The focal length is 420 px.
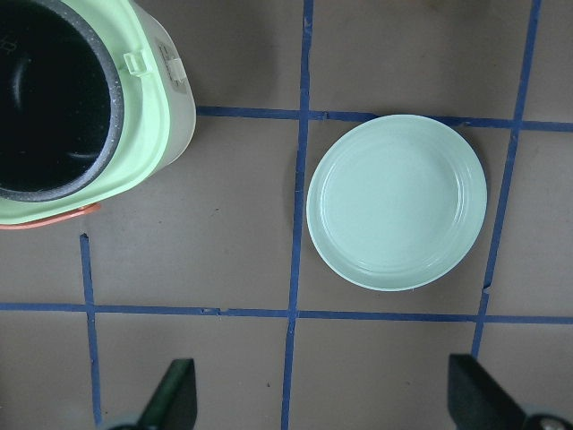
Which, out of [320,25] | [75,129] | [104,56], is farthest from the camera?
[320,25]

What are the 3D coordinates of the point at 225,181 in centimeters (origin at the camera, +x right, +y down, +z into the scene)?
(-7.1, -3.8, 46.8)

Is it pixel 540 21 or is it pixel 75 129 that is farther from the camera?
pixel 540 21

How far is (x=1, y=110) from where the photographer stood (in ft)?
1.163

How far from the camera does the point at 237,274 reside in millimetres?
496

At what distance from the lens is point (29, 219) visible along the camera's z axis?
0.312 m

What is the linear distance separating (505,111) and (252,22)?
0.288 metres

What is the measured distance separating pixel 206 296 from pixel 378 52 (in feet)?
1.105

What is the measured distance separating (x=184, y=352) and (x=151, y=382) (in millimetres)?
62

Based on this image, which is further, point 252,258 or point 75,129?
point 252,258

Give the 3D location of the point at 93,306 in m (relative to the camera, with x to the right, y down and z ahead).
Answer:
(-0.235, 0.111, 0.502)

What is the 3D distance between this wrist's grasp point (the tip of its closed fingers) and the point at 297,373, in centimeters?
39.8

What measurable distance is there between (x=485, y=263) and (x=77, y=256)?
1.587 feet

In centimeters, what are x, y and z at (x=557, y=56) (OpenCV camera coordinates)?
(28.7, -16.9, 44.1)

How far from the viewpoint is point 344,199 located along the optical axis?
0.464 metres

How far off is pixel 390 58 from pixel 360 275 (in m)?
0.240

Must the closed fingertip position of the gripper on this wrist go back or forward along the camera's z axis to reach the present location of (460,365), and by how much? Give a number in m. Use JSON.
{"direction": "back", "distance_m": 0.023}

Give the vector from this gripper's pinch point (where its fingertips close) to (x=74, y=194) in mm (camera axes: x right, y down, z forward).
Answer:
(-170, -73, 149)

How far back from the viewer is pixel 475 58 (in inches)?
17.32

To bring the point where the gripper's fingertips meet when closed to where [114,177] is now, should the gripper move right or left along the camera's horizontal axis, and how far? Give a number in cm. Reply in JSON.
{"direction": "left", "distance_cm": 14.0}

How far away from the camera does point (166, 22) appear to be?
424mm

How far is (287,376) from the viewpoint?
53.3 centimetres

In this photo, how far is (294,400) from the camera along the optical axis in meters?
0.542

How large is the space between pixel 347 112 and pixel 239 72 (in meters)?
0.123

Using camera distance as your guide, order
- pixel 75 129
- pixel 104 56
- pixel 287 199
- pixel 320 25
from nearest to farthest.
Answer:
pixel 104 56 → pixel 75 129 → pixel 320 25 → pixel 287 199

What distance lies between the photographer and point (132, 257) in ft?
1.603

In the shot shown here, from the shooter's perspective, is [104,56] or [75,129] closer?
[104,56]
